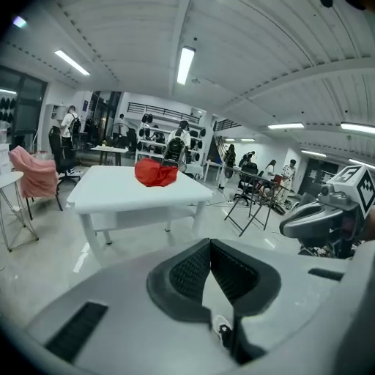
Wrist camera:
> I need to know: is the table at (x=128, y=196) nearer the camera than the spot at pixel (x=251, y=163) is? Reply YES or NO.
YES
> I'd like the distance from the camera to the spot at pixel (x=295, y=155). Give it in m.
The camera is 3.639 m from the spot at pixel (x=295, y=155).
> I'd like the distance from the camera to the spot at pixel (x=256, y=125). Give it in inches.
Roughly 149.2 in.
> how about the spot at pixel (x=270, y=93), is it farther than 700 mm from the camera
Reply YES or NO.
YES
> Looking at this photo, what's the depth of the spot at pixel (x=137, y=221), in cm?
63.8 cm, roughly.
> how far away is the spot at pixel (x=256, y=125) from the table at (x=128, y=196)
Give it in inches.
About 209.2 in apart.
